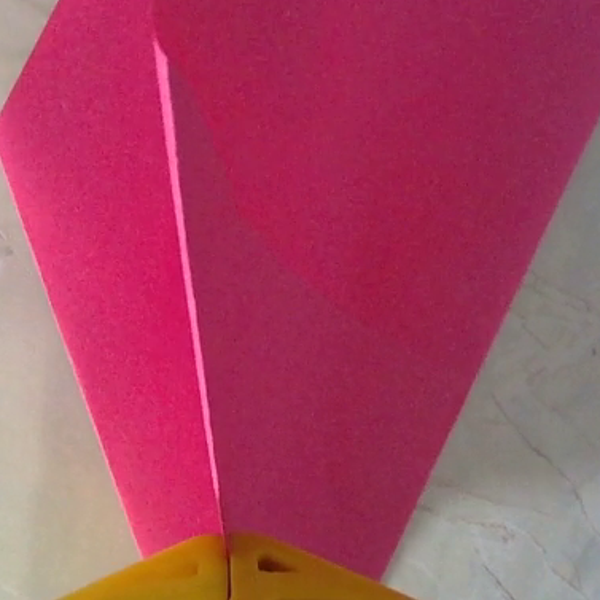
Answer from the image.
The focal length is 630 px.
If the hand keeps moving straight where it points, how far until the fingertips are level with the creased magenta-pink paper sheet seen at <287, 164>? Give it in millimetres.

around 34 mm

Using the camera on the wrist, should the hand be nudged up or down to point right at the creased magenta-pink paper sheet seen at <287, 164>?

up

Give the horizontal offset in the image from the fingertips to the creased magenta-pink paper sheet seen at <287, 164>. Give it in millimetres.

9 mm to the right

